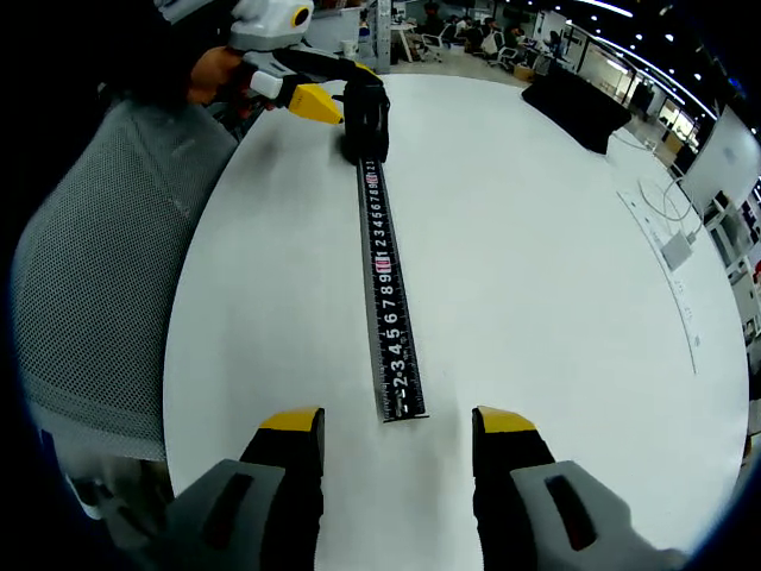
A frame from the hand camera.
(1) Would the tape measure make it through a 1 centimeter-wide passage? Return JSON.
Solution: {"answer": false}
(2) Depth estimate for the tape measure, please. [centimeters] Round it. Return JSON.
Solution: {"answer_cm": 15}
